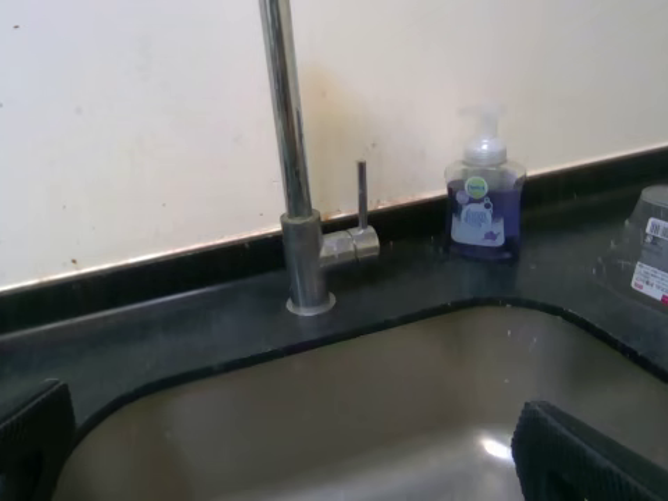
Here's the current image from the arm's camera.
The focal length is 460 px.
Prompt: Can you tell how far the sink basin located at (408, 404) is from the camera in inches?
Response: Approximately 17.7 in

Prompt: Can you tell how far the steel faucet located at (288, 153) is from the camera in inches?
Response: Approximately 15.6 in

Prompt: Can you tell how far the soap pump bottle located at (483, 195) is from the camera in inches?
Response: Approximately 19.5 in

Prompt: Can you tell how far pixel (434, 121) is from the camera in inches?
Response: Approximately 21.5 in

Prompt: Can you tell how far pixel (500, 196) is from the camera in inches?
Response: Approximately 19.5 in

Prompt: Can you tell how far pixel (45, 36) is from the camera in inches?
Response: Approximately 15.0 in

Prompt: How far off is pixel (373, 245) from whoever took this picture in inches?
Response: Approximately 17.6 in

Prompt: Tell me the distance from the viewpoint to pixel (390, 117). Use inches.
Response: Approximately 20.6 in

